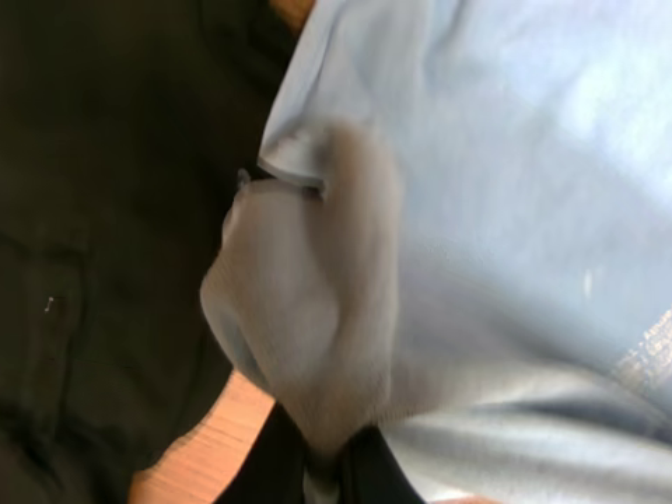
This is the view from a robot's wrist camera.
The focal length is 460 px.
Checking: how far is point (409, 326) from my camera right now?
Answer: 239 mm
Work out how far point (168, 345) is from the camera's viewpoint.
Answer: 249 mm
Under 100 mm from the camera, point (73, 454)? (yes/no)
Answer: no
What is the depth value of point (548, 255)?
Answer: 225 mm
